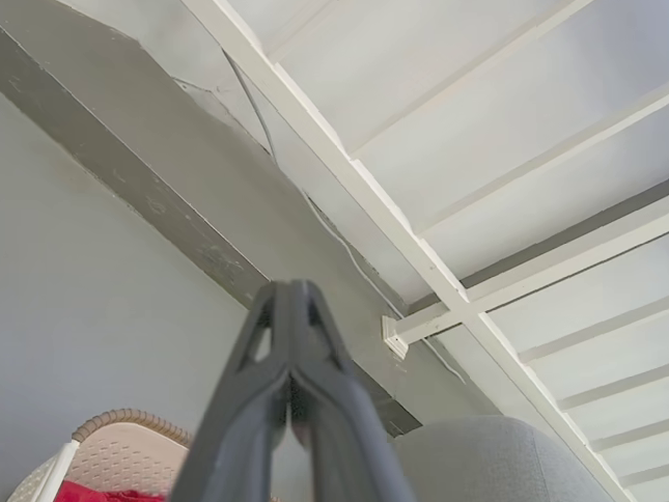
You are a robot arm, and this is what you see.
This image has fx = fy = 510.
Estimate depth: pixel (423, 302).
Roughly 1183 mm.

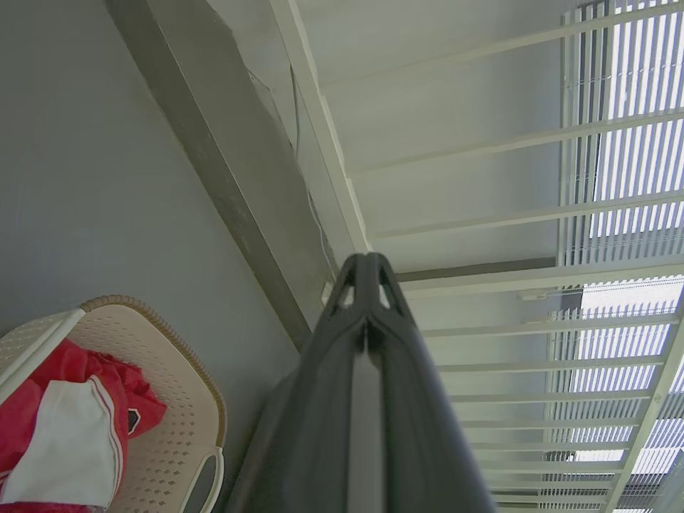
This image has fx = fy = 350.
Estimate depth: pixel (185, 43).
Roughly 600 mm.

